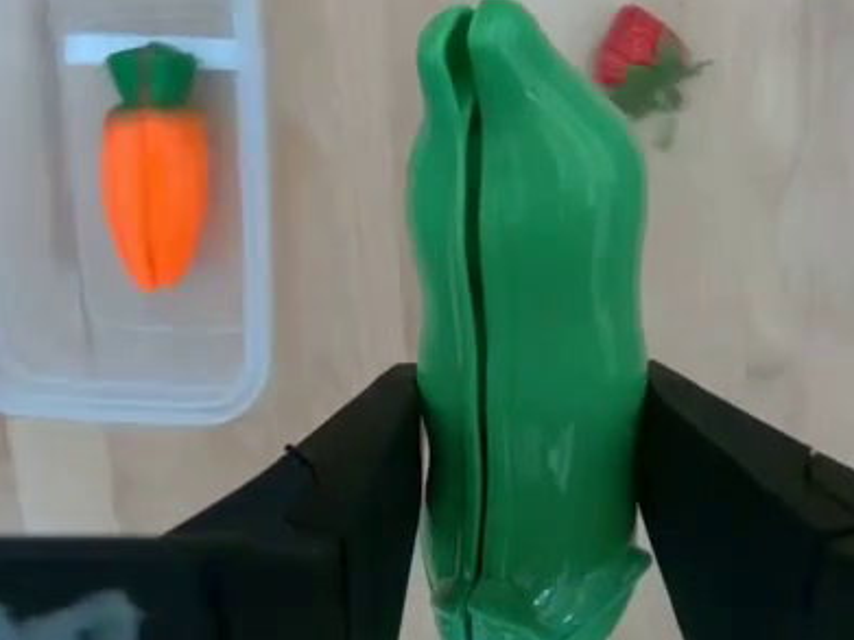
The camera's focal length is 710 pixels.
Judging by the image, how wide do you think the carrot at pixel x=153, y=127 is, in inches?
1.5 inches or so.

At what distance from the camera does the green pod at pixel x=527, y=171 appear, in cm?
About 8.6 centimetres from the camera.

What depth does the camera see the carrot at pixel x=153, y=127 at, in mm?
261 millimetres, roughly.

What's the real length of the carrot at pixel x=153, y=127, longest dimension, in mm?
93 millimetres.

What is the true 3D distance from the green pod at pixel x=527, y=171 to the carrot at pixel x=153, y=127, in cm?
Straight line: 21.7 centimetres.

